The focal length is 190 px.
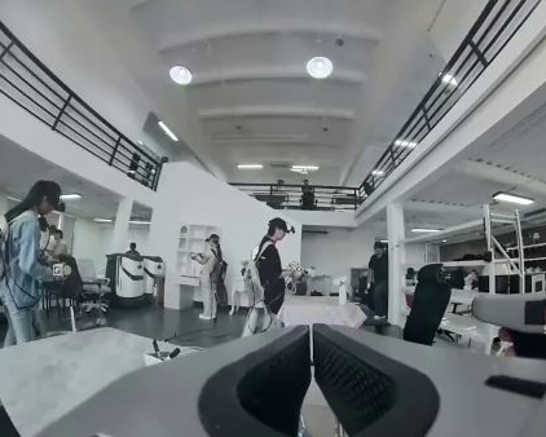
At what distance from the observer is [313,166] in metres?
8.104

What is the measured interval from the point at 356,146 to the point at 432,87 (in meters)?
3.950

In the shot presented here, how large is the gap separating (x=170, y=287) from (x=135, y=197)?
7.595ft

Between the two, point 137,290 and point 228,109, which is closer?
point 137,290

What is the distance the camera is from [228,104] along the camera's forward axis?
18.647 feet

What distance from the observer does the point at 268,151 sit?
25.406 feet

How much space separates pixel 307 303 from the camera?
1.746 metres

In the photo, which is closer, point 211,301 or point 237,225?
point 211,301

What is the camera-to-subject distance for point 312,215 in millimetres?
5633

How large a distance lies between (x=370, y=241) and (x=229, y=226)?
436.2 centimetres

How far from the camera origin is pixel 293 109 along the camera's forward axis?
5633mm

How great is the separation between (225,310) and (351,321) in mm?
3279

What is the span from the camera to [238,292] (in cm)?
411.7

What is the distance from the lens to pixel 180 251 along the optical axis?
4.425 meters

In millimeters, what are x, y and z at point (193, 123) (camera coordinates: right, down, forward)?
(-2737, -3180, 6107)

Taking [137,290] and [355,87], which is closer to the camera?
[137,290]

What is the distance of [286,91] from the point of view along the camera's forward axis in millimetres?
5072

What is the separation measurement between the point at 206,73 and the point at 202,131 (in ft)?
7.461

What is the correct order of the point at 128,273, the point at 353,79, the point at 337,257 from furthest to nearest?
the point at 337,257 > the point at 353,79 > the point at 128,273

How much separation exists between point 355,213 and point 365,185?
3.021 ft

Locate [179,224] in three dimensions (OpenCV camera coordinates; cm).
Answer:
(-229.7, 13.2, 462.0)

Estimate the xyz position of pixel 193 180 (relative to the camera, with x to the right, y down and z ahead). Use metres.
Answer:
(-2.061, -0.981, 4.902)

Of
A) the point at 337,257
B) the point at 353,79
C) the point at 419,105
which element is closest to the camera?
the point at 419,105
